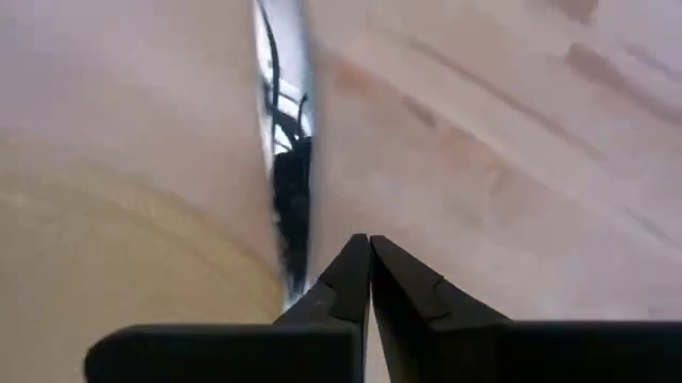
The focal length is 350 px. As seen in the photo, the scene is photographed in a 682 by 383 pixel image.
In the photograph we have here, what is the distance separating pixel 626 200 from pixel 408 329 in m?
0.12

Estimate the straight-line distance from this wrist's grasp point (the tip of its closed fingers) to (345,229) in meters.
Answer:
0.03

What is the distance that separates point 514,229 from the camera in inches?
5.43

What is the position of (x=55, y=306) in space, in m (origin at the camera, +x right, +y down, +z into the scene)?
(-0.111, 0.045, 0.136)

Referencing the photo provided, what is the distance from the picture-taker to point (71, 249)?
13.5cm

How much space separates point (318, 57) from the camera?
13.3 cm

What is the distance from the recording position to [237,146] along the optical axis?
13.4 cm

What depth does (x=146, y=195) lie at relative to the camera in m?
0.13

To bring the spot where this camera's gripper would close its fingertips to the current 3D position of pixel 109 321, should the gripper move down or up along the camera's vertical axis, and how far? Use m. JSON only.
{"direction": "down", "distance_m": 0.032}

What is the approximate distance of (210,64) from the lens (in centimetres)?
13.2

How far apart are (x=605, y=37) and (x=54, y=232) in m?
0.23

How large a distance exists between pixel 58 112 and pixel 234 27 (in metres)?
0.07

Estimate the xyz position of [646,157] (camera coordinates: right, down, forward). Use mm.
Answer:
(122, -14, 137)

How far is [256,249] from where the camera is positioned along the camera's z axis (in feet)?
0.45

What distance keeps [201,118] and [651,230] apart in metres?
0.18

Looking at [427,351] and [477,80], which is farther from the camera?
[477,80]

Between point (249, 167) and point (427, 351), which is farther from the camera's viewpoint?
point (249, 167)

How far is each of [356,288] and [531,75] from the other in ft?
0.38

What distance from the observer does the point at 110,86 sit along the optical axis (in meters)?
0.13

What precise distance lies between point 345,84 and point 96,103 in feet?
0.31

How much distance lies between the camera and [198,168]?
0.13m

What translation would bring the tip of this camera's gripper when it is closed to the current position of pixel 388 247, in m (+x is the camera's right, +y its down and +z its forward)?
(0.003, -0.004, -0.013)

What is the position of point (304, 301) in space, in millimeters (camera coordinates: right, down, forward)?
(-7, 20, 66)

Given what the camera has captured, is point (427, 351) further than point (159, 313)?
No

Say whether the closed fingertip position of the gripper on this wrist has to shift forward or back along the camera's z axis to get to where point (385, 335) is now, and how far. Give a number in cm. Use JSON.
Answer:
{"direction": "back", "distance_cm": 2.2}
